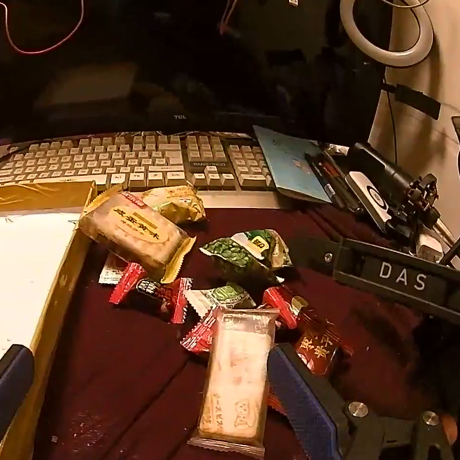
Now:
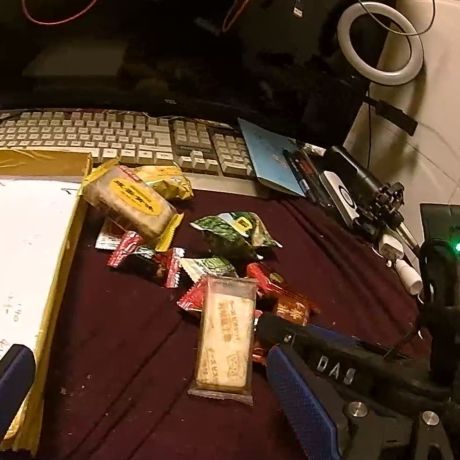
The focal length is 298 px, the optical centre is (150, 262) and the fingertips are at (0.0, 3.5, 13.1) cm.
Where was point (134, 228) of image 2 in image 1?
[137, 260]
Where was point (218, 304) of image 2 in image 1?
[227, 342]
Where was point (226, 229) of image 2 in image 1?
[237, 252]
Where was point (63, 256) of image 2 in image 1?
[54, 293]
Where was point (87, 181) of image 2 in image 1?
[85, 213]
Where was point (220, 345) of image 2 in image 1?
[228, 389]
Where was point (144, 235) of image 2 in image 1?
[147, 266]
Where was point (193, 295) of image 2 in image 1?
[199, 333]
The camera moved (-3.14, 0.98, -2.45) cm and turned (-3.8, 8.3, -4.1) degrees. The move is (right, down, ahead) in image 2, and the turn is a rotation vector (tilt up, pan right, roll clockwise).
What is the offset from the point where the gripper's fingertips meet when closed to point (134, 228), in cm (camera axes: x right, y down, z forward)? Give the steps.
Same point in image 1: (137, 260)
Lens distortion: small
Without the rotation = (137, 260) rotated by (3.8, -8.3, 4.1) degrees = (94, 237)
Disparity in x = 94 - 134 = -40 px
Pixels from centre = 94 - 150 = -56 px
Depth = (focal length × move right - pixels from centre × move ahead) / disparity = (298 × (-3.14) - (-56) × (-2.45)) / (-40) = (-935.72 - 137.2) / (-40) = -1072.92 / (-40) = 26.8 cm
Right of the camera = (x - centre x) × depth / focal length = (134 - 150) × 26.8 / 298 = -1.4 cm
Down from the camera = (y - centre y) × depth / focal length = (228 - 262) × 26.8 / 298 = -3.1 cm
Offset = (right, down, depth) - fingertips = (-1.4, -3.1, 26.8) - (0.0, 3.5, 13.1) = (-1.4, -6.6, 13.7) cm
If I closed now, would that point be between the fingertips? no
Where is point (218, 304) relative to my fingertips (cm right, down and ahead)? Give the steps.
Same point in image 1: (227, 342)
Lens distortion: small
Without the rotation = (227, 342) rotated by (3.8, -8.3, 4.1) degrees = (177, 323)
Disparity in x = 177 - 218 = -41 px
Pixels from centre = 177 - 150 = 27 px
Depth = (focal length × move right - pixels from centre × move ahead) / disparity = (298 × (-3.14) - 27 × (-2.45)) / (-41) = (-935.72 - (-66.15)) / (-41) = -869.57 / (-41) = 21.2 cm
Right of the camera ≈ 5.0 cm
Down from the camera ≈ 3.1 cm
Offset = (right, down, depth) - fingertips = (5.0, 3.1, 21.2) - (0.0, 3.5, 13.1) = (5.0, -0.4, 8.1) cm
If I closed now, would that point be between the fingertips? no
